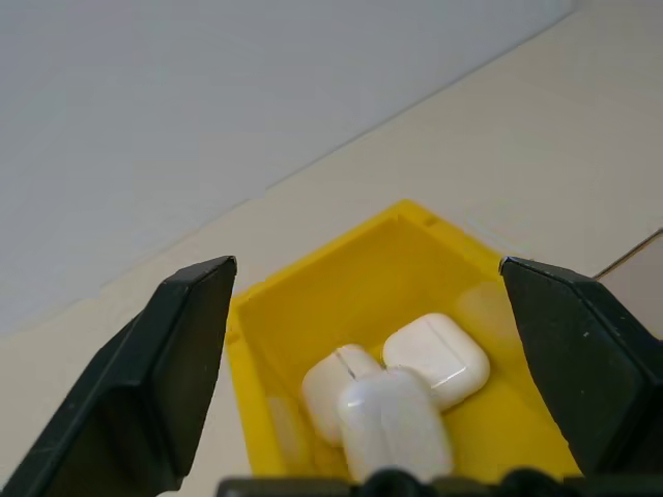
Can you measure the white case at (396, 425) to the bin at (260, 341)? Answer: That's roughly 7.6 cm.
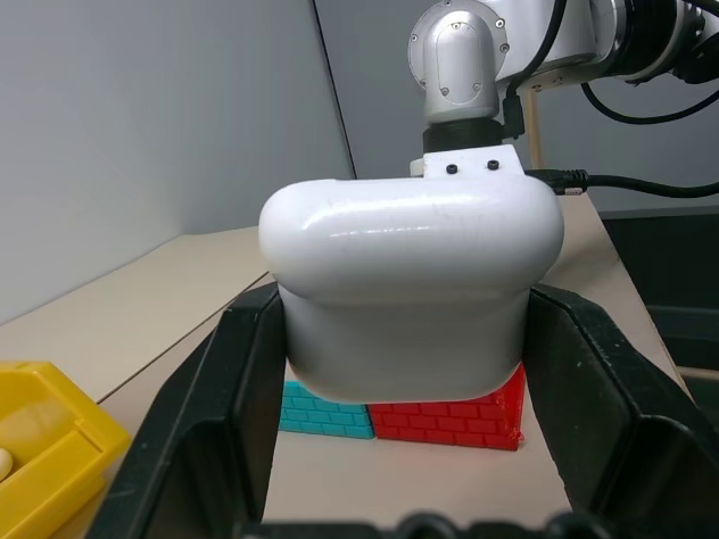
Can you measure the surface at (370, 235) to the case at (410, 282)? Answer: That's roughly 1.0 cm.
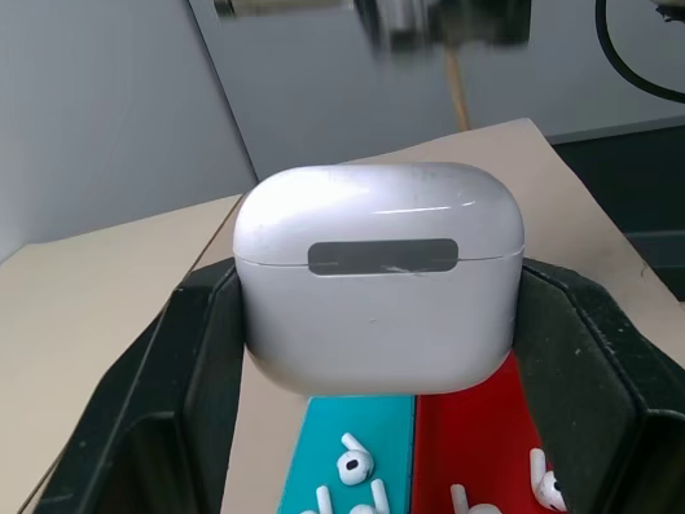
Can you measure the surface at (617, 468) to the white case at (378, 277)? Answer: That's roughly 4.3 cm.
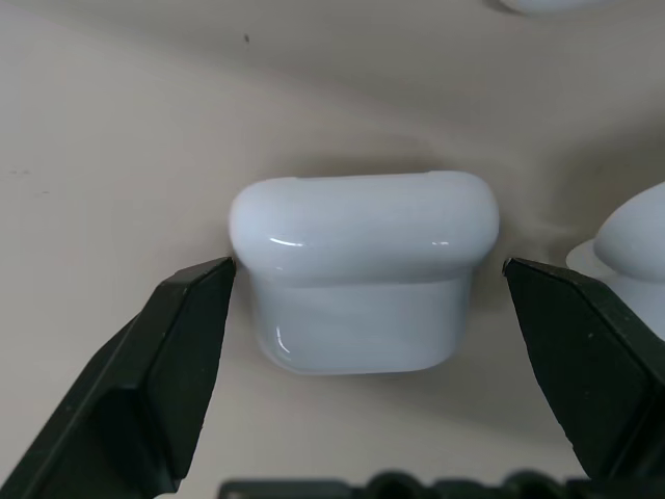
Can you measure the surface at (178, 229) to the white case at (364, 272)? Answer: That's roughly 4.5 cm.
